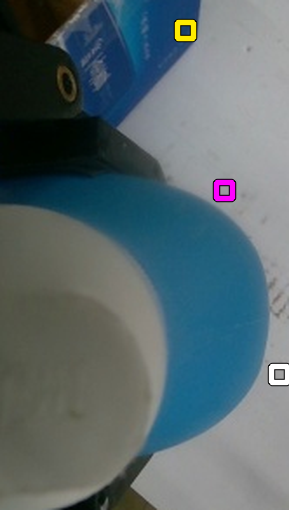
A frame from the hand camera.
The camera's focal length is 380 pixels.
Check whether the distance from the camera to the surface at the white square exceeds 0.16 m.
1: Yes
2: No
1
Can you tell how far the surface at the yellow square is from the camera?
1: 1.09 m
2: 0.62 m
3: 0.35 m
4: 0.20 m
3
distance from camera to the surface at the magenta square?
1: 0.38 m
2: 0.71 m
1
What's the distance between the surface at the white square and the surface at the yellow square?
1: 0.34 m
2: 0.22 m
1
